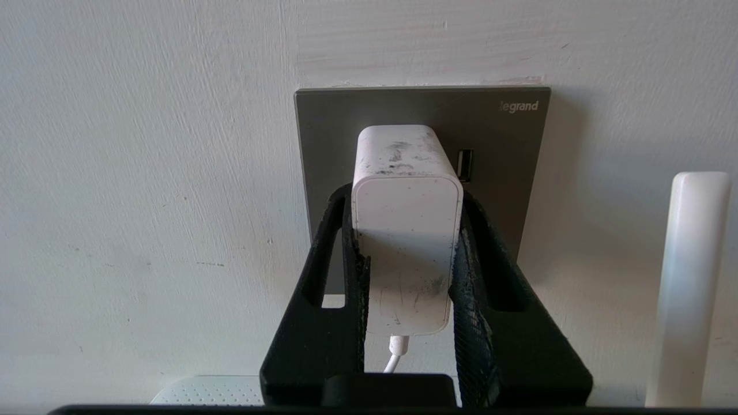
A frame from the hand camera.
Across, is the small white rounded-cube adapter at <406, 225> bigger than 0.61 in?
Yes
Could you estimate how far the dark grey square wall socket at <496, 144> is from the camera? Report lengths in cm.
The dark grey square wall socket at <496, 144> sits about 13.7 cm away.
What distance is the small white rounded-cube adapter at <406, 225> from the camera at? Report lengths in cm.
About 10.6 cm.
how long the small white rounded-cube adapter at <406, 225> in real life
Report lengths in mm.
around 71 mm
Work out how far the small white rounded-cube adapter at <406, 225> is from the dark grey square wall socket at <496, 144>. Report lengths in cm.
About 5.5 cm.
